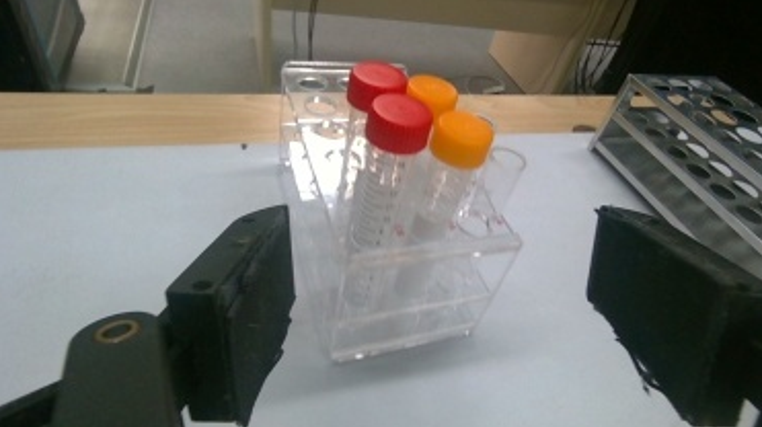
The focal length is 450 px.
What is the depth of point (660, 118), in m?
0.358
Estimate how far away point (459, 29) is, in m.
2.448
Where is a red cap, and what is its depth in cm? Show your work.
Position in the image: (376, 79)
Edge pixels: (348, 87), (405, 87)
Size in the image = 405 - 348 = 57 px
Physical size ≈ 2.0 cm
Distance = focal length * physical size / size in the image = 450 * 2.0 / 57 = 15.8 cm
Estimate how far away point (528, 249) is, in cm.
29.5
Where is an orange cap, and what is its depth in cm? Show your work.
Position in the image: (461, 140)
Edge pixels: (433, 129), (487, 149)
Size in the image = sqrt((487 - 433)^2 + (149 - 129)^2) = 58 px
Physical size ≈ 1.9 cm
Distance = focal length * physical size / size in the image = 450 * 1.9 / 58 = 14.7 cm
